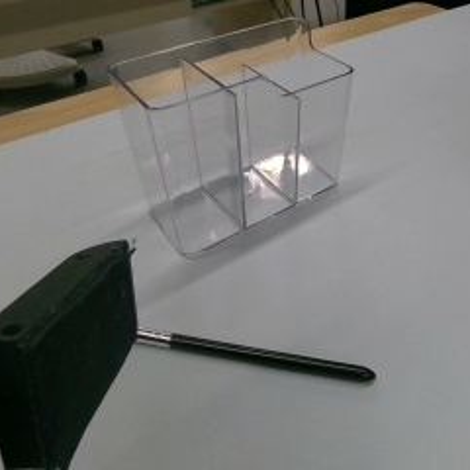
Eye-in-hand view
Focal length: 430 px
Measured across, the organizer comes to 13.1 cm.
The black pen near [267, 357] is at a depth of 21.0 cm.
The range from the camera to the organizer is 21.0 cm.
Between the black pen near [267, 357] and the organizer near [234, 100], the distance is 12.8 cm.
